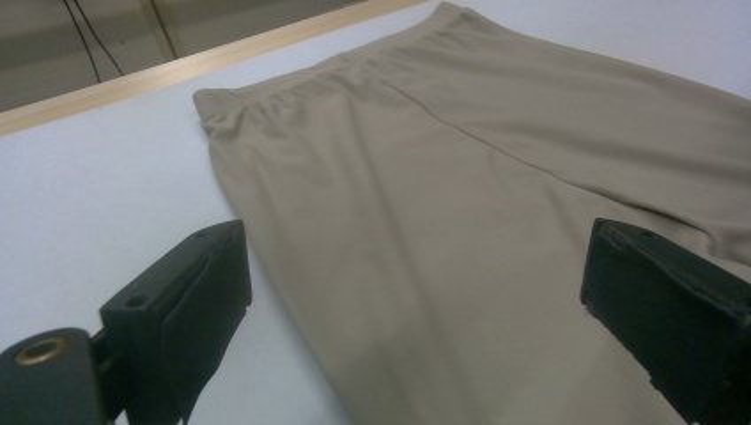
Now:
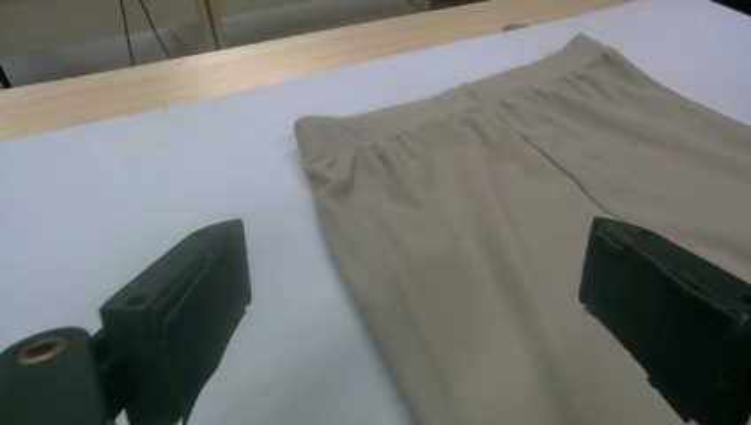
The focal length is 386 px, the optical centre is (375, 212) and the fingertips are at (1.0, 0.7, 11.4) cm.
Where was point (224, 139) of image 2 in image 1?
[142, 120]
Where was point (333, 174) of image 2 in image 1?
[221, 126]
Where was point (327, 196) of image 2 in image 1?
[216, 142]
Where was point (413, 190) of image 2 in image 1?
[286, 129]
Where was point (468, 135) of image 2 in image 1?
[336, 87]
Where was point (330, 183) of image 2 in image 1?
[216, 130]
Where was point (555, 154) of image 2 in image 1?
[408, 90]
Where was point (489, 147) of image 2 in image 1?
[354, 93]
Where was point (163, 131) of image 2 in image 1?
[97, 123]
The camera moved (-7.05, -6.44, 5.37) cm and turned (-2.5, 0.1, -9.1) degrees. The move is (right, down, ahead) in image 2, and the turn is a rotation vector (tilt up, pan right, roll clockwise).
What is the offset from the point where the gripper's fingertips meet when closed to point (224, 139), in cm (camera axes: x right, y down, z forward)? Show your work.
In image 1: (142, 120)
Lens distortion: small
With the camera's turn undone = (142, 120) rotated by (2.5, -0.1, 9.1) degrees = (157, 65)
Parallax in y = 65 − 139 = -74 px
Pixels from centre = 65 − 212 = -147 px
Depth = (focal length × move down − pixels from centre × move ahead) ÷ parallax = (386 × (-6.44) − (-147) × 5.37) ÷ (-74) = (-2485.84 − (-789.39)) ÷ (-74) = -1696.45 ÷ (-74) = 22.9 cm
Right of the camera = (x − centre x) × depth ÷ focal length = (224 − 375) × 22.9 ÷ 386 = -9.0 cm
Down from the camera = (y − centre y) × depth ÷ focal length = (139 − 212) × 22.9 ÷ 386 = -4.3 cm
Offset = (right, down, depth) − fingertips = (-9.0, -4.3, 22.9) − (1.0, 0.7, 11.4) = (-10.0, -5.0, 11.5) cm
Between the fingers? no
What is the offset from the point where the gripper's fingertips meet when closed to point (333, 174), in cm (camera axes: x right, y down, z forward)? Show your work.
In image 1: (221, 126)
Lens distortion: small
With the camera's turn undone = (221, 126) rotated by (2.5, -0.1, 9.1) degrees = (235, 84)
Parallax in x = 235 − 333 = -98 px
Pixels from centre = 235 − 375 = -140 px
Depth = (focal length × move right − pixels from centre × move ahead) ÷ parallax = (386 × (-7.05) − (-140) × 5.37) ÷ (-98) = (-2721.3 − (-751.8)) ÷ (-98) = -1969.5 ÷ (-98) = 20.1 cm
Right of the camera = (x − centre x) × depth ÷ focal length = (333 − 375) × 20.1 ÷ 386 = -2.2 cm
Down from the camera = (y − centre y) × depth ÷ focal length = (174 − 212) × 20.1 ÷ 386 = -2.0 cm
Offset = (right, down, depth) − fingertips = (-2.2, -2.0, 20.1) − (1.0, 0.7, 11.4) = (-3.2, -2.7, 8.7) cm
Between the fingers? no
